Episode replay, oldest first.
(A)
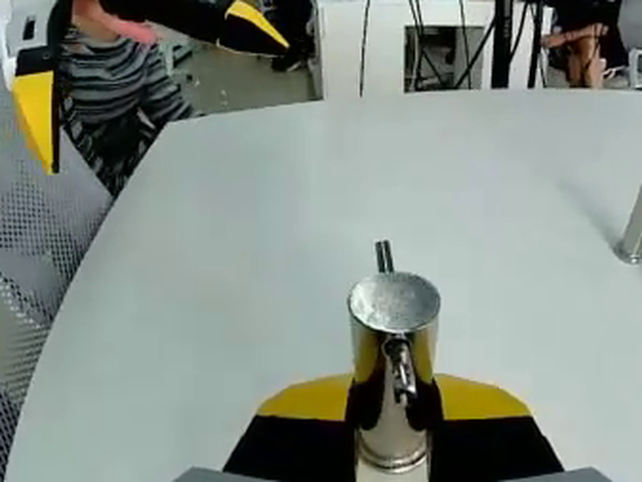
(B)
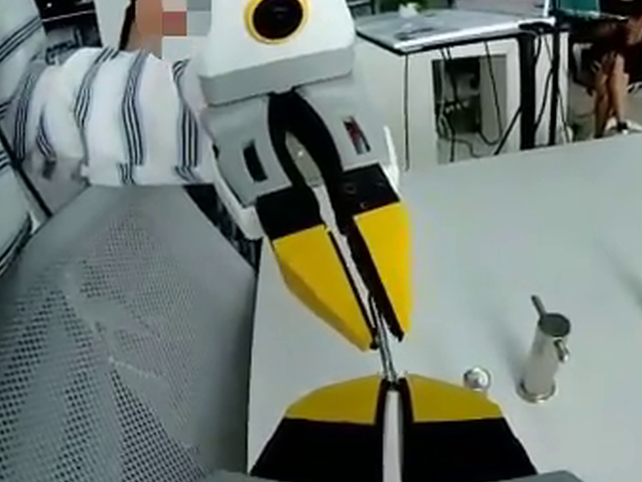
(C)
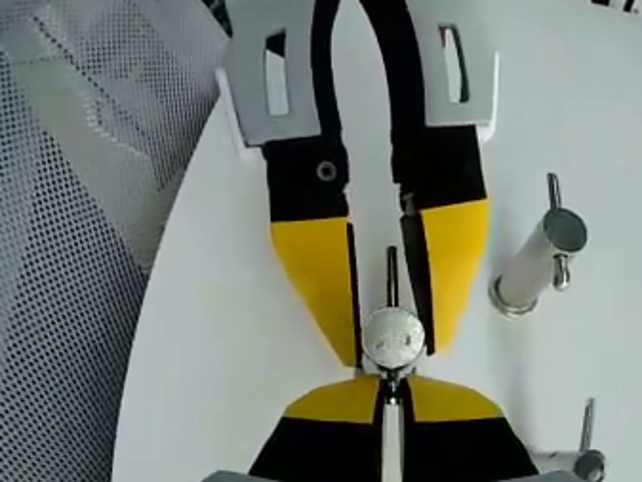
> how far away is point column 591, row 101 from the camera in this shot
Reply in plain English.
The picture puts point column 591, row 101 at a depth of 24.4 centimetres.
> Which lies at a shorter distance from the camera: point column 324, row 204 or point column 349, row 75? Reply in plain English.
Comparing point column 324, row 204 and point column 349, row 75, the smaller distance from the camera belongs to point column 324, row 204.
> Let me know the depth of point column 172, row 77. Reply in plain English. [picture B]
In camera coordinates, point column 172, row 77 has a depth of 24.3 centimetres.
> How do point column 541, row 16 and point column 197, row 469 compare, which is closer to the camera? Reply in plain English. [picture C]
Comparing how far point column 541, row 16 and point column 197, row 469 are from the camera, the nearer is point column 197, row 469.
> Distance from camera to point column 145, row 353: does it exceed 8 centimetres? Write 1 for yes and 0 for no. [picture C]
1
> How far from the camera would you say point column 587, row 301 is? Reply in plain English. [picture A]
From the look of it, point column 587, row 301 is 15.4 centimetres from the camera.
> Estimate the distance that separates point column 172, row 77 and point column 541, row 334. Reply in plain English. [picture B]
A string stretched from point column 172, row 77 to point column 541, row 334 would measure 27.6 centimetres.
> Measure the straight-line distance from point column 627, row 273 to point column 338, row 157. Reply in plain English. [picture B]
The distance from point column 627, row 273 to point column 338, row 157 is 28.8 centimetres.
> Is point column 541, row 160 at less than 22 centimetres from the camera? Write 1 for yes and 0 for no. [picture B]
0
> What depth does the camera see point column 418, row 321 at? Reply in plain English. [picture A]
From the lens, point column 418, row 321 is about 7.8 centimetres away.
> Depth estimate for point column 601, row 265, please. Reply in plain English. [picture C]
The distance from the camera to point column 601, row 265 is 18.4 centimetres.
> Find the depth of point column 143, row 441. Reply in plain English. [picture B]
In camera coordinates, point column 143, row 441 has a depth of 22.0 centimetres.
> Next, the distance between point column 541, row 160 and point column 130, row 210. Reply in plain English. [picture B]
The segment joining point column 541, row 160 and point column 130, row 210 has a length of 48.6 centimetres.
